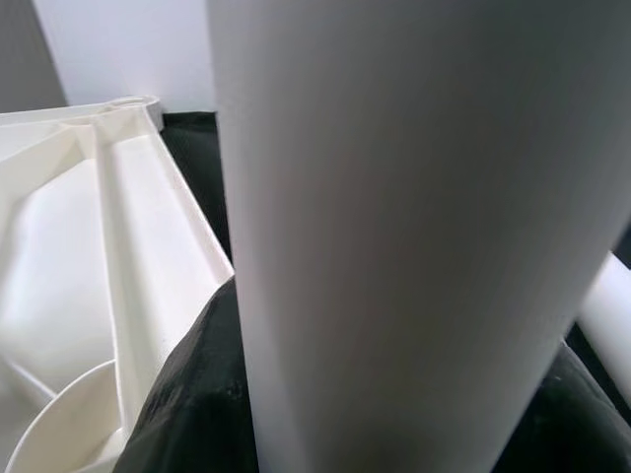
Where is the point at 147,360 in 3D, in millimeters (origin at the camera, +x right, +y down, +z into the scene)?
(-62, 49, 150)

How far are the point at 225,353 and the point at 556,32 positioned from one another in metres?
0.059

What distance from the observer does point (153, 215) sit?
0.827 feet

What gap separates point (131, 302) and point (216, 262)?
0.145 ft

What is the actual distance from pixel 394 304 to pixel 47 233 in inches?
10.50

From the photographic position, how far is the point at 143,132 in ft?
1.399

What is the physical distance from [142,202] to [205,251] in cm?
8.3

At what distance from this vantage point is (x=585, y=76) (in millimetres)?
42

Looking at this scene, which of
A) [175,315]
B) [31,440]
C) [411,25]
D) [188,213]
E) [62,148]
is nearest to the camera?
[411,25]

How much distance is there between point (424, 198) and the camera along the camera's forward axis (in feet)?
0.158

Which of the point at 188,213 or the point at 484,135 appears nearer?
the point at 484,135

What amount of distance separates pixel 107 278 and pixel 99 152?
236 millimetres

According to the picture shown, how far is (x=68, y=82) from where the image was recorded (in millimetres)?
515

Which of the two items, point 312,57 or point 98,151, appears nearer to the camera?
point 312,57

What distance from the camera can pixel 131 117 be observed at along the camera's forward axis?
433 millimetres

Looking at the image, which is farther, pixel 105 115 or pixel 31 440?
pixel 105 115

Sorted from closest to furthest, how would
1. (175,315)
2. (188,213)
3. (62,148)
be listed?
1. (175,315)
2. (188,213)
3. (62,148)

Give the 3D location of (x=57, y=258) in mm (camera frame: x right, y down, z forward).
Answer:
(-145, 17, 227)

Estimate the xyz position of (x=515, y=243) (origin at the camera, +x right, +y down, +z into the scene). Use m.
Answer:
(0.025, 0.002, 0.049)

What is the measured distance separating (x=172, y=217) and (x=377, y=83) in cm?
22.5

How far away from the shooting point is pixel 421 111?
44 millimetres

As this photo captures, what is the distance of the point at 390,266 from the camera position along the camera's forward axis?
0.052 m

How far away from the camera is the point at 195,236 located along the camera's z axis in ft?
0.748
